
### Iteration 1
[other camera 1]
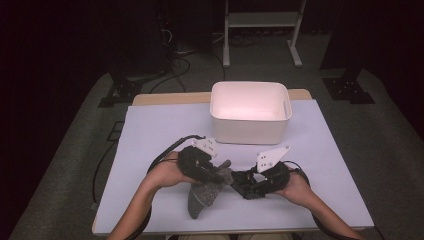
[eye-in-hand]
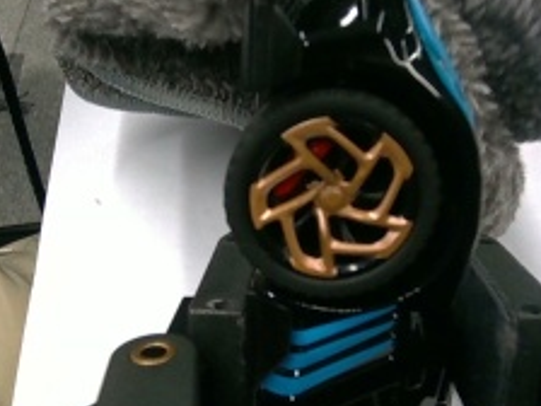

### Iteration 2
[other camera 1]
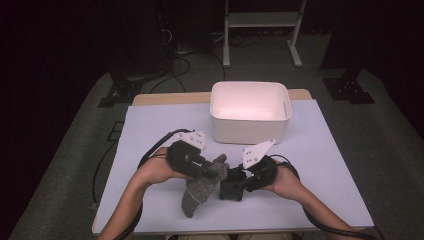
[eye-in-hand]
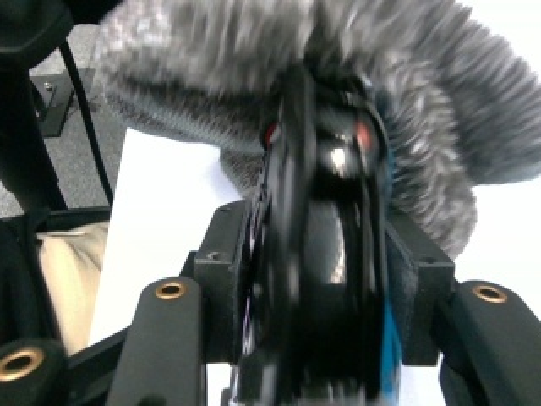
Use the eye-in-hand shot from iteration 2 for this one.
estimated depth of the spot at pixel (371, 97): 83mm
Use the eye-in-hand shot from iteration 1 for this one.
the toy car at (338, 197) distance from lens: 66mm
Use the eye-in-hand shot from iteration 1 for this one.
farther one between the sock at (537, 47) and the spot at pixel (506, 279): The sock at (537, 47)
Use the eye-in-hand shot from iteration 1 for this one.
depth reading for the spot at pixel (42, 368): 179mm
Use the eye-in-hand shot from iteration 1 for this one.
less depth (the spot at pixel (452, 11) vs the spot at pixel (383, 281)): The spot at pixel (383, 281)
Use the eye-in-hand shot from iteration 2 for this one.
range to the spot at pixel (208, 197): 233mm
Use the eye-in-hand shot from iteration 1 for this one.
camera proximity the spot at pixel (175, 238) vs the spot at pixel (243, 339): The spot at pixel (243, 339)
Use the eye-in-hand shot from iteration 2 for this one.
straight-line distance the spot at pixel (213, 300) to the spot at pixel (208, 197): 163mm
